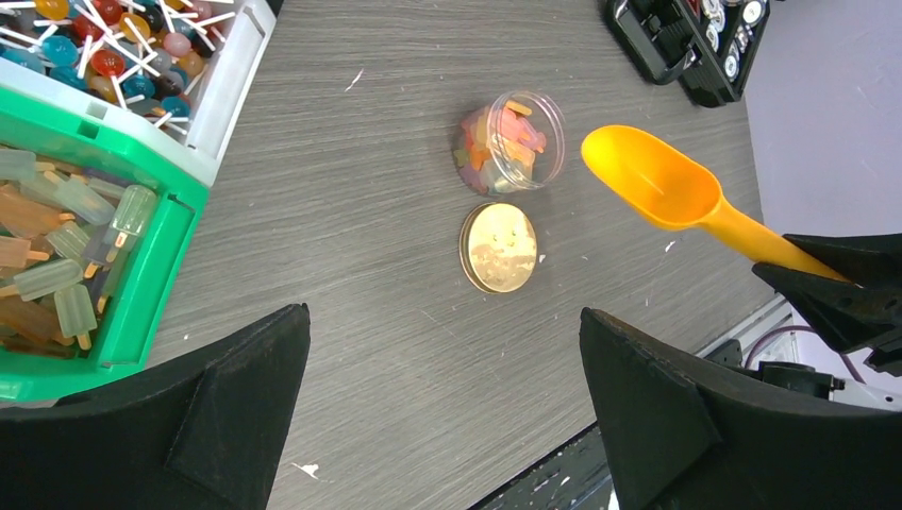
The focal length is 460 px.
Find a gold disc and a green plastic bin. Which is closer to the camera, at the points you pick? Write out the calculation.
Gold disc: at (499, 249), depth ≈ 41.8 cm
Green plastic bin: at (67, 137), depth ≈ 20.0 cm
Comparison: 20.0 < 41.8
Closer: green plastic bin
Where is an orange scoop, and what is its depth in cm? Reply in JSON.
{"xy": [665, 185], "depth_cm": 38.5}
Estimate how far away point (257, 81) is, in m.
0.317
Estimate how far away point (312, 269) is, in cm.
33.3
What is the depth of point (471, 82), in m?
0.422
